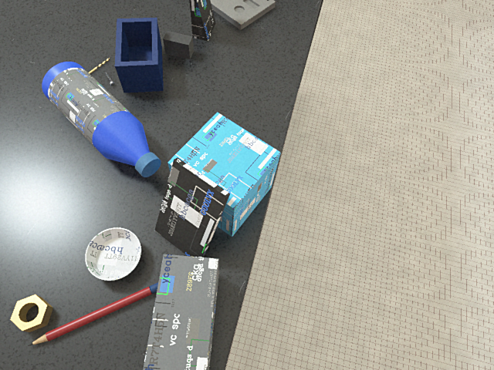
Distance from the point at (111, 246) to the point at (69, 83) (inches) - 9 inches
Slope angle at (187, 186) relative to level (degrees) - 63 degrees
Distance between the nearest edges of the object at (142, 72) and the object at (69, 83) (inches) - 1 inch
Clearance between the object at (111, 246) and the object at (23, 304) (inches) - 2 inches
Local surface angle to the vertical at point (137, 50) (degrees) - 88 degrees
